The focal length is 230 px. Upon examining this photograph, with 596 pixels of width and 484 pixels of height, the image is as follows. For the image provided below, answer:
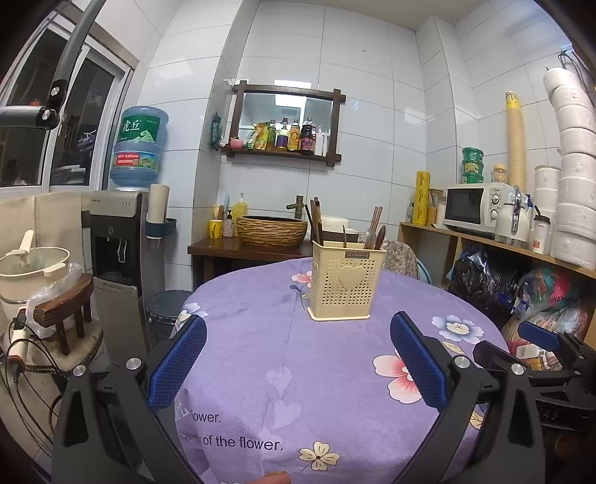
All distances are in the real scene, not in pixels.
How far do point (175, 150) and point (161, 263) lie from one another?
0.59 m

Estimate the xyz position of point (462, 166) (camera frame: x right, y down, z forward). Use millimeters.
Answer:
(1031, -530, 1102)

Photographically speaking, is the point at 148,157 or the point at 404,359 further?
the point at 148,157

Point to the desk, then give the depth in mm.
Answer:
(260,335), 373 mm

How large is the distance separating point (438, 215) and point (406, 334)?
1419mm

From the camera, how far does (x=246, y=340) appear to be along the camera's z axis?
1.157 ft

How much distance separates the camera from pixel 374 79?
51.89 inches

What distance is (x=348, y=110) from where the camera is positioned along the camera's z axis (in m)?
1.36

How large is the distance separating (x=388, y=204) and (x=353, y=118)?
2.176 ft

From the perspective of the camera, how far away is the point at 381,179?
4.842 feet

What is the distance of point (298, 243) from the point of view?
1191 mm

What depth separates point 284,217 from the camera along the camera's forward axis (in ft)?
4.86

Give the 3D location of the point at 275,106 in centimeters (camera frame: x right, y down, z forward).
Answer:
(-16.2, -98.1, 133.7)

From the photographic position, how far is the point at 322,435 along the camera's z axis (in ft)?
0.60

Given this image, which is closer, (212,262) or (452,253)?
(212,262)

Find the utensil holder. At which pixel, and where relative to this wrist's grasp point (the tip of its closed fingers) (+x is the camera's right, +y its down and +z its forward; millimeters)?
(345, 283), offset (93, 32, 310)

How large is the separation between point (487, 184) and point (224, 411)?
1.26 m

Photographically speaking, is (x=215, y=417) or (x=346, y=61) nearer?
(x=215, y=417)

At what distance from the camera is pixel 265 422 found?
0.646ft
